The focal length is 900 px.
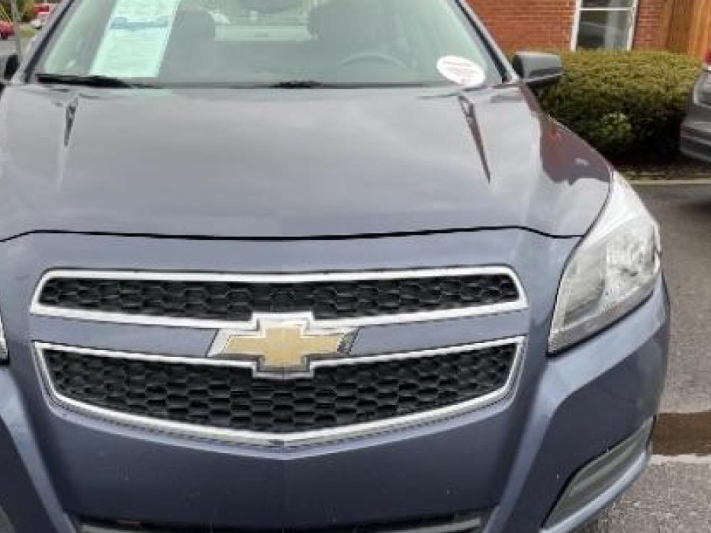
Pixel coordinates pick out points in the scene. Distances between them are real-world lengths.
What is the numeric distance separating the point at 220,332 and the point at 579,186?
1051 mm

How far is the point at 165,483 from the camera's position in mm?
1804

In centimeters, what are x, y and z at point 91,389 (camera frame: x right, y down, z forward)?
(-55, 26, 183)

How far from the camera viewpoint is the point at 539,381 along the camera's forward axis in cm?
196

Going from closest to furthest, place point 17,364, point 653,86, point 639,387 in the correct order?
point 17,364
point 639,387
point 653,86

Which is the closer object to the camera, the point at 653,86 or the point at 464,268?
the point at 464,268

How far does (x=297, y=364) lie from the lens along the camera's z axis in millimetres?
1821

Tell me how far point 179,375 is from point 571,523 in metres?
0.98

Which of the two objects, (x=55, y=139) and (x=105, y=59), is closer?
(x=55, y=139)

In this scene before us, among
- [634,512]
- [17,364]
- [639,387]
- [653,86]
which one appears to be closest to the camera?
[17,364]

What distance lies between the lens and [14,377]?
6.02 ft

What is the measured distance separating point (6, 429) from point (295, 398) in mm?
616

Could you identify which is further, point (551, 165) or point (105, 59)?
point (105, 59)

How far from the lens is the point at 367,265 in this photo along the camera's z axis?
188 cm

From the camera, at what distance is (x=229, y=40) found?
3279 mm

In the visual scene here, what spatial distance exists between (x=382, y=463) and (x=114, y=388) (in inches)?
22.8

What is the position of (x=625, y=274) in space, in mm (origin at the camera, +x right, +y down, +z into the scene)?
(650, 23, 2231)

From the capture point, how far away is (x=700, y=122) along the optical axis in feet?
21.5

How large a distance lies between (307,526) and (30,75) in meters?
2.06

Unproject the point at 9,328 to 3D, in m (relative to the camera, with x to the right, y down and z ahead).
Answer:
(-0.73, 0.13, 1.84)

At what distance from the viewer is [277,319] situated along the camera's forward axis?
182 centimetres

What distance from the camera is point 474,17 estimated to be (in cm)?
364

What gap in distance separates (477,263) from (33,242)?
956mm
